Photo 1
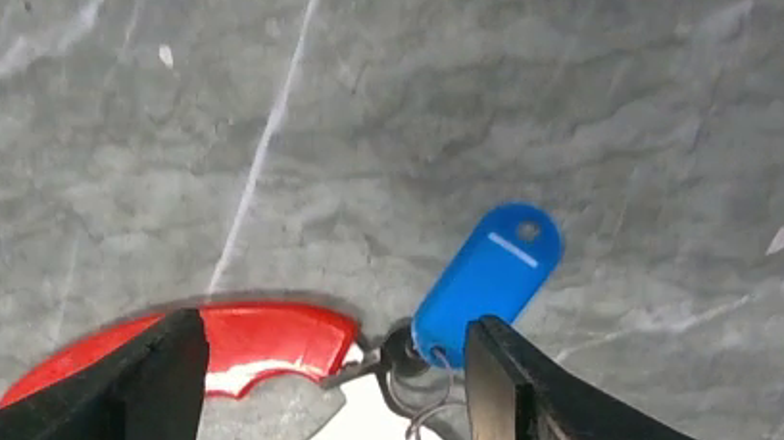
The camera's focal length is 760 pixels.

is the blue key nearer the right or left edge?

Right.

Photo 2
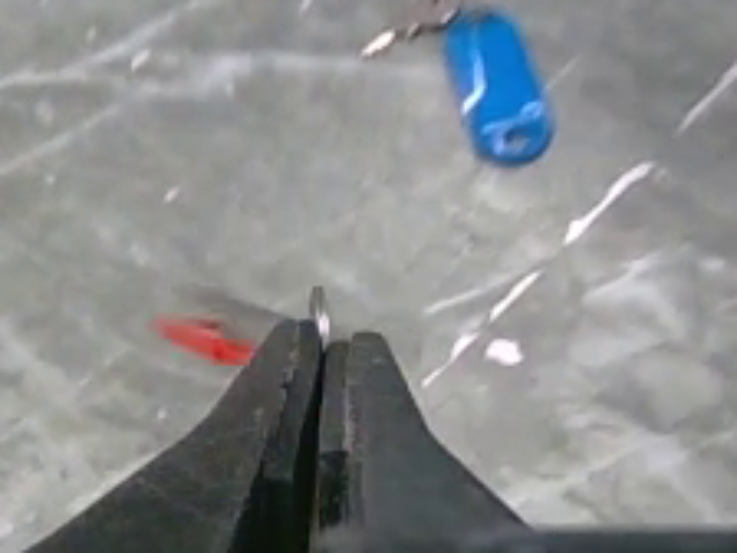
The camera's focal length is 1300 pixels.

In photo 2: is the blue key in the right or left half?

Right.

